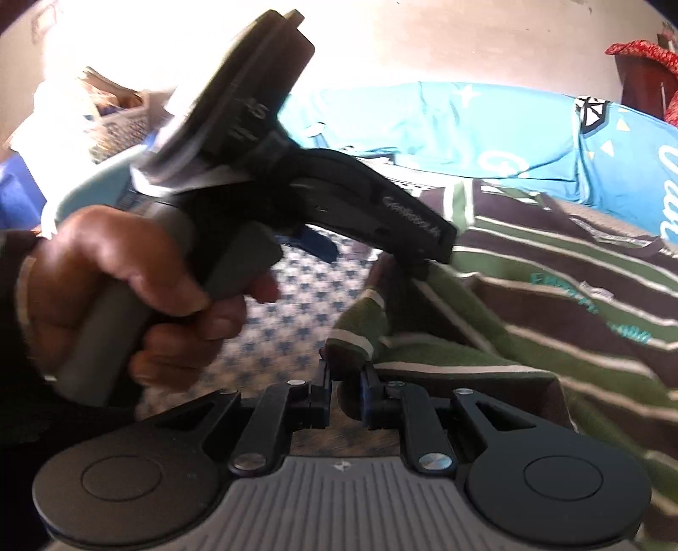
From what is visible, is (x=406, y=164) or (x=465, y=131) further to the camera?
(x=406, y=164)

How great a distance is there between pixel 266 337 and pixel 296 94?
2.074 ft

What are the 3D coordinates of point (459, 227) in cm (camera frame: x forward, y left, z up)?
(34.7, -13.7, 7.7)

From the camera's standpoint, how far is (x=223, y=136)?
0.303ft

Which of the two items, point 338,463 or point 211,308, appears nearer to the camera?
point 338,463

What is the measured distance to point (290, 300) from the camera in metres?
0.311

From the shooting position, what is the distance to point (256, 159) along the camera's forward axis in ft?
0.348

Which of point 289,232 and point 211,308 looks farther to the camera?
point 289,232

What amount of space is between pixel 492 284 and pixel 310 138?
1.792 feet

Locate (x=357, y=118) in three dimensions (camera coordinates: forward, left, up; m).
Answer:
(0.554, -0.030, 0.343)

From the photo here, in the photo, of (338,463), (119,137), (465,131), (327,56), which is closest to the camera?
(338,463)

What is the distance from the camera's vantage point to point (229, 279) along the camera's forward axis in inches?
5.38

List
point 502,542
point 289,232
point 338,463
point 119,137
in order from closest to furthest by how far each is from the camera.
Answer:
point 502,542, point 338,463, point 289,232, point 119,137

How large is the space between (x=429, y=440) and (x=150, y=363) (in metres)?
0.109

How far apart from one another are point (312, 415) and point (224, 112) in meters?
0.101

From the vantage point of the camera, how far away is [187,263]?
12.0 centimetres

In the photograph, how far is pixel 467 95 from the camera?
40.7 centimetres

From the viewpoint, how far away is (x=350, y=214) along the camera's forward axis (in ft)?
0.414

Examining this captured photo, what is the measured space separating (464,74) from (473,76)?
3.5 centimetres

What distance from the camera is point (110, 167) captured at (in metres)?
0.469

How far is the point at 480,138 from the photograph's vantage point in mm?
418

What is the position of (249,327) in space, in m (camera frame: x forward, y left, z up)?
(0.286, 0.086, -0.032)

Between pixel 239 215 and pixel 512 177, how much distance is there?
16.89 inches
